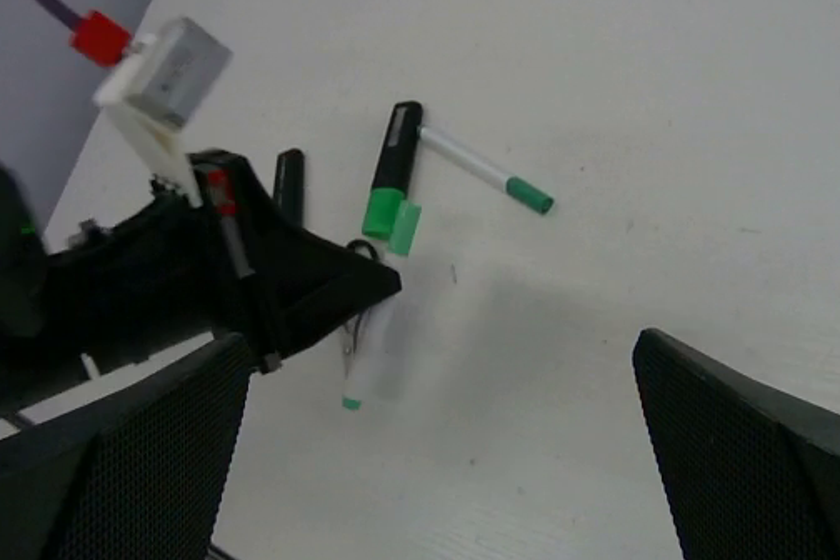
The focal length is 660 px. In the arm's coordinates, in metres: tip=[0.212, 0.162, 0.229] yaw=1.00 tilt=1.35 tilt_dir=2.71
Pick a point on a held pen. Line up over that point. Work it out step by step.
Held pen: pixel (364, 370)
Spot straight below the gripper: (676, 449)
Gap right in the image ≈ -0.189 m
Gap up in the image ≈ 0.063 m
Image right, in the arm's axes = (cos(yaw), sin(yaw)) = (cos(1.00), sin(1.00)) = (0.540, 0.841)
Image up, in the arm's axes = (-sin(yaw), cos(yaw)) = (-0.841, 0.540)
Move = gap right * image right + gap up * image up = -0.189 * (0.540, 0.841) + 0.063 * (-0.841, 0.540) = (-0.155, -0.125) m
Goal = tip + move = (0.212, 0.162) + (-0.155, -0.125) = (0.057, 0.037) m
Distance to move = sqrt((-0.155)^2 + (-0.125)^2) = 0.199 m
Lined up before the move (within 0.02 m)? 0.199 >= 0.02, so no
